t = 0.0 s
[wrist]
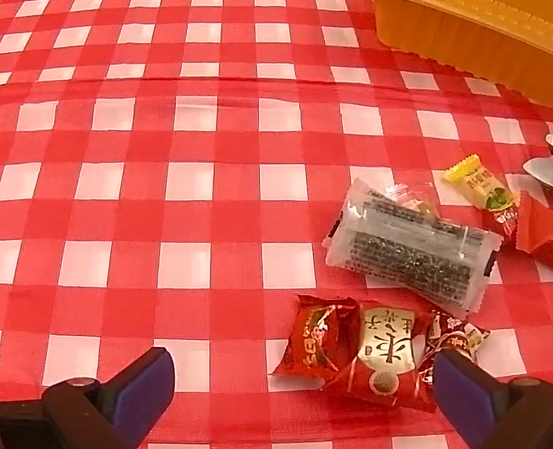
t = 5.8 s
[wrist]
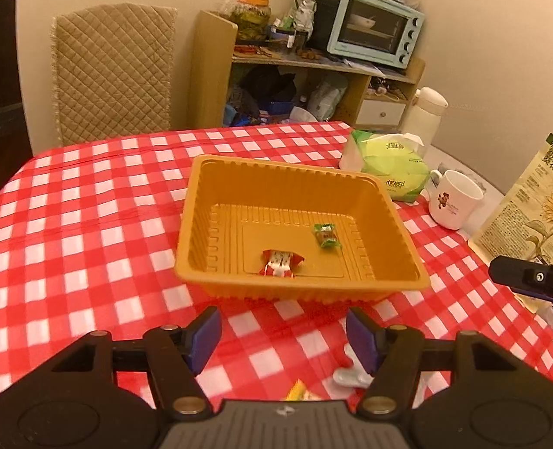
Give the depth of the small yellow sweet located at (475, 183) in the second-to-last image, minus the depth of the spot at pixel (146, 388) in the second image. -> 55 mm
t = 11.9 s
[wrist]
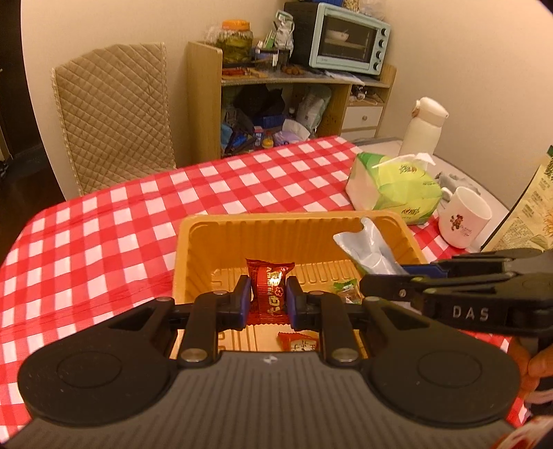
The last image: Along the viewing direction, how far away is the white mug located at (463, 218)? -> roughly 327 mm
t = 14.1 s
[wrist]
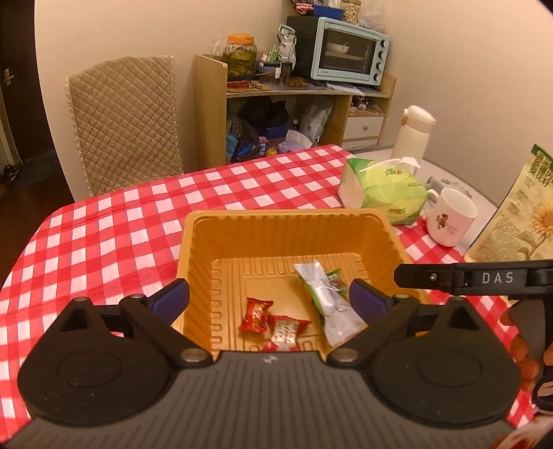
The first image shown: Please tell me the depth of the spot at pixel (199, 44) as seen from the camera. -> roughly 380 mm
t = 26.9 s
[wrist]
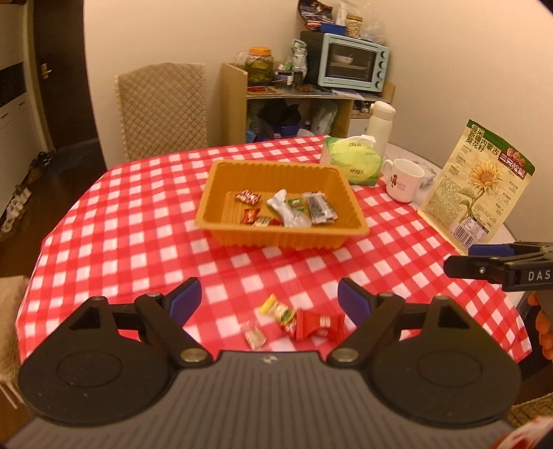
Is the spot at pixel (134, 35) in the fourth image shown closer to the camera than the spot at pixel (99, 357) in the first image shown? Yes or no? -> no
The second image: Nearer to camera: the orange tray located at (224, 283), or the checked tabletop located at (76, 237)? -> the orange tray
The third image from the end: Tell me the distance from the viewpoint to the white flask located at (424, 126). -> roughly 396 mm
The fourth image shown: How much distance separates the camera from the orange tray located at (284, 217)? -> roughly 330 mm
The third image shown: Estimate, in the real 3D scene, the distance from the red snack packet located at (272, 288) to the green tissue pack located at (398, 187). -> roughly 288 mm
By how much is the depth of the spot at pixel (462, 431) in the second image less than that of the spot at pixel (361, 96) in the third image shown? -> 1063 mm
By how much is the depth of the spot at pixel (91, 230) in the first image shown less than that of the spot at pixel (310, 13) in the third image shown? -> 504 mm
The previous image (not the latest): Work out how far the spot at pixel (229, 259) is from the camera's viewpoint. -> roughly 346 mm
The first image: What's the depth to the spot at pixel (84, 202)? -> roughly 286 mm
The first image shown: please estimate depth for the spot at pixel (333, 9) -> roughly 422 mm
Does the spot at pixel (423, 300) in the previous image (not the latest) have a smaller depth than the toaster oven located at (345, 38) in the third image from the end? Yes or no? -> yes
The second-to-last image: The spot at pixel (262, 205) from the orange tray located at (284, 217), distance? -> roughly 118 mm
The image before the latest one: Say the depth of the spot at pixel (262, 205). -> roughly 441 mm
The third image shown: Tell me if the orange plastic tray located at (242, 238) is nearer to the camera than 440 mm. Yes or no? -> yes
